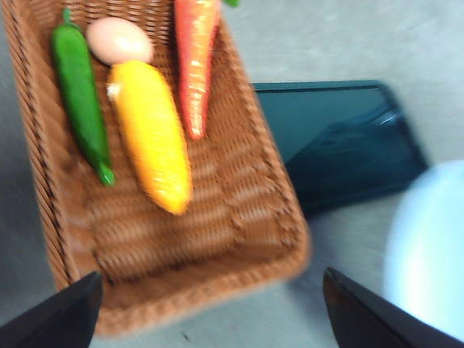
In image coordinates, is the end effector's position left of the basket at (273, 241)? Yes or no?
Yes.

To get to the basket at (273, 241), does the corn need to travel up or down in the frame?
Down.

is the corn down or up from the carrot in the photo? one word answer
Down.

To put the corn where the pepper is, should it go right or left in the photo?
Left.

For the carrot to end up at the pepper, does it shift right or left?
Left.

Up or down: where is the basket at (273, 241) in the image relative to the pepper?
Down.

